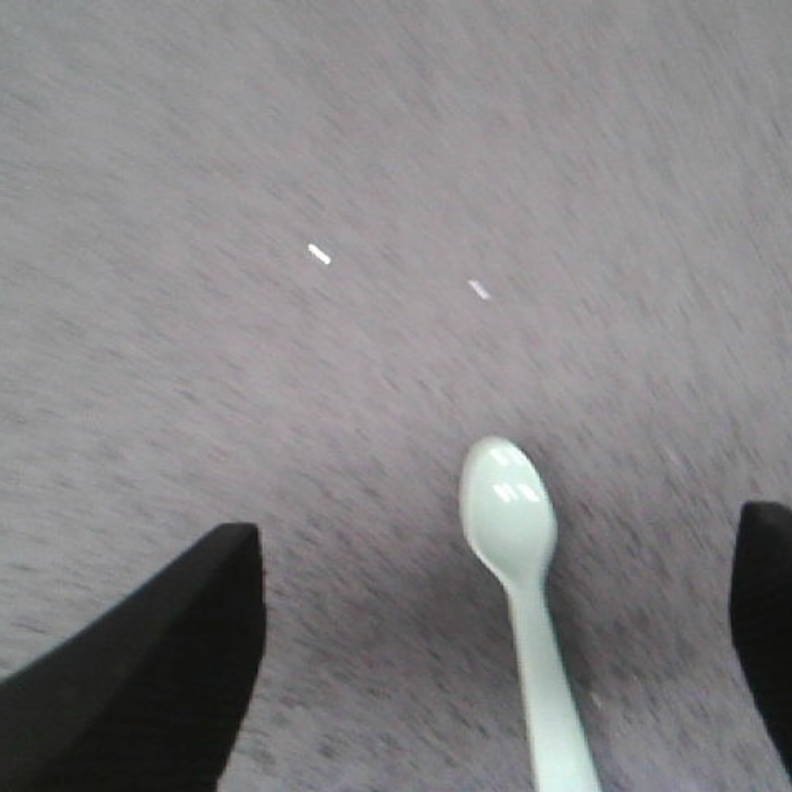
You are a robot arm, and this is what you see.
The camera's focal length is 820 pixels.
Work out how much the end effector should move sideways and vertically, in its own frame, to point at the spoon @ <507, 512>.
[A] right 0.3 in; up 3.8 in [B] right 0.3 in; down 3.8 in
B
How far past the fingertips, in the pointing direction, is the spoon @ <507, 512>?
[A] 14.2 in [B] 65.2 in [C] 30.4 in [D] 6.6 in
D
